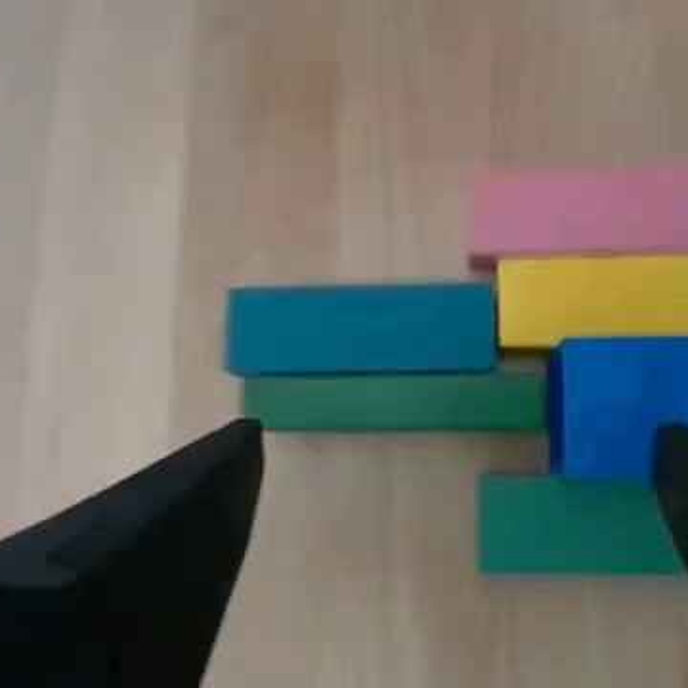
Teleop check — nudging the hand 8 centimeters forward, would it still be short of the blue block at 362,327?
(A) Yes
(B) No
B
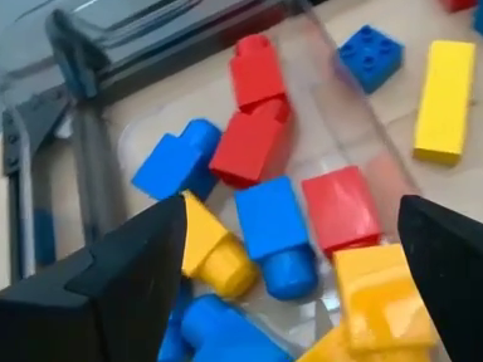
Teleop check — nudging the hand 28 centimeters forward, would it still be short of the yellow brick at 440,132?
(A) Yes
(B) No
B
